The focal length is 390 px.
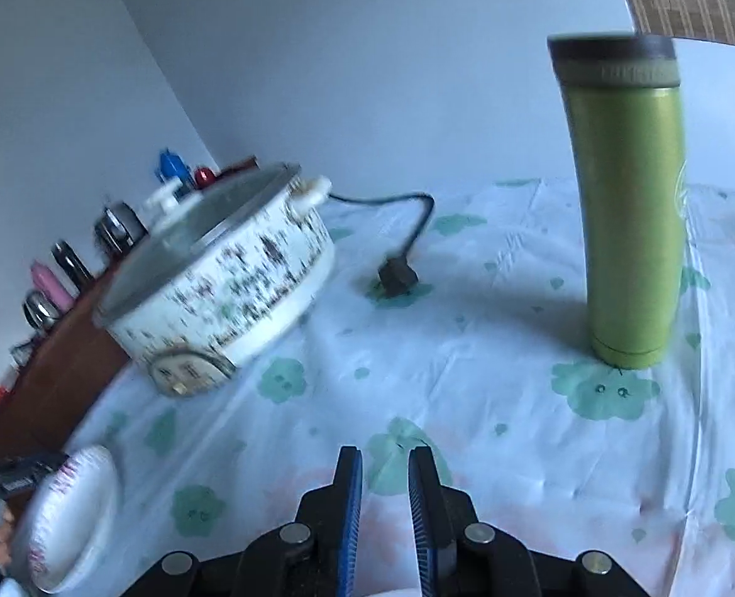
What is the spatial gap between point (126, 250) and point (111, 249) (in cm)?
11.5

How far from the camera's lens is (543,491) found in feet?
0.526

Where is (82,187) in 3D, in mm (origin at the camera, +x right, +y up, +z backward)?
(-1698, 744, -1797)

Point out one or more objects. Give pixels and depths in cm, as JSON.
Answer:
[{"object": "tall green flask", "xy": [628, 209], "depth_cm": 14.5}]

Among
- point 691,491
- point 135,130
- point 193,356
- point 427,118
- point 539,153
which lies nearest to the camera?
point 691,491

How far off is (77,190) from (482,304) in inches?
96.30

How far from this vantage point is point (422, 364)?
266 millimetres

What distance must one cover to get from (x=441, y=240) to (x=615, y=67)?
28.7 centimetres

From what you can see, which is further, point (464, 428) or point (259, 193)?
point (259, 193)

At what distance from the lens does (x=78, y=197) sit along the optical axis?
5.841 ft

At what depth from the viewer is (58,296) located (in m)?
1.595

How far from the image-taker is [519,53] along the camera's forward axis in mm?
1156

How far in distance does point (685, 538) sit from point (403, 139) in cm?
181.4

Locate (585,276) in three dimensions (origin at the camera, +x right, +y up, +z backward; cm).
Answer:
(16.9, 2.2, -26.9)

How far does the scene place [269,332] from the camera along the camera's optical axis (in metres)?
0.344

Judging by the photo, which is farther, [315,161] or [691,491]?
[315,161]

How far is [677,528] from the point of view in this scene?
0.110 meters

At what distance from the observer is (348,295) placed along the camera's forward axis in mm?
377
